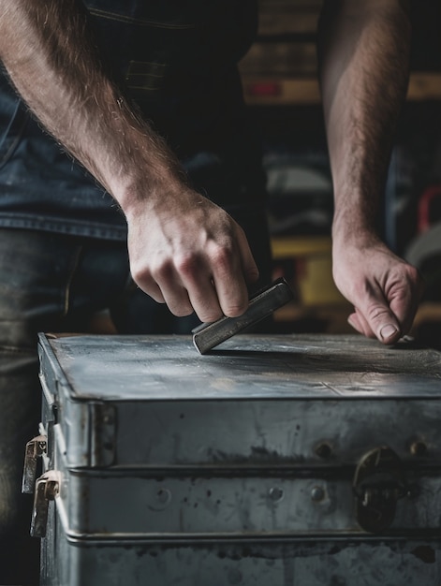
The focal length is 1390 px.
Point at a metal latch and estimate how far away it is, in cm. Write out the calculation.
Position in the image: (378, 489)
Endpoints: (372, 532), (385, 446)
Apparent size = √((385 - 372)² + (532 - 446)²) = 87 px
Physical size ≈ 8.0 cm
Depth = focal length · physical size / apparent size = 1390 · 8.0 / 87 = 127.8 cm
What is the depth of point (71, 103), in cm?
148.6
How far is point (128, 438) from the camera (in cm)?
124.5
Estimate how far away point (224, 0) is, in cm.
178.1
